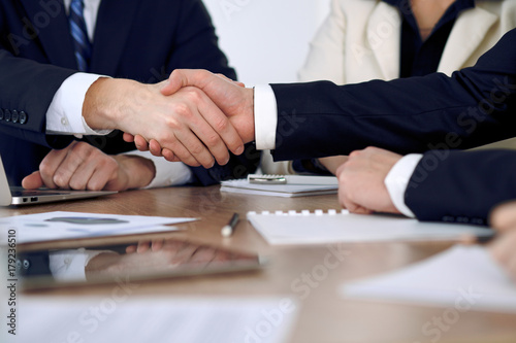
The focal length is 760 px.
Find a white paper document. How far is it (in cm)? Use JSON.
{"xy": [154, 318], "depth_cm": 65.4}
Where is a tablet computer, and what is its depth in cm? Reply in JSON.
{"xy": [128, 262], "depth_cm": 77.0}
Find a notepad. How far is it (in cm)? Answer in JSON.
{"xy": [352, 229], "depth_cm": 88.8}
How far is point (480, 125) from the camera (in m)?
1.270
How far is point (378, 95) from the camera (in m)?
1.230
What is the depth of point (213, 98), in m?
1.307
